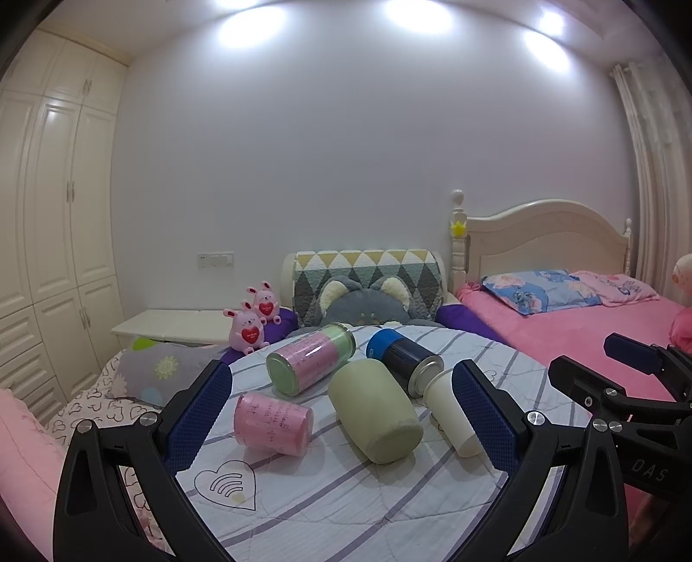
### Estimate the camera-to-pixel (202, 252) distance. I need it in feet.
4.5

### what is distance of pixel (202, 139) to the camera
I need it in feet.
3.9

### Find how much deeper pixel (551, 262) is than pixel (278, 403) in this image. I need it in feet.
3.3

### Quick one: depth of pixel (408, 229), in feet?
4.2

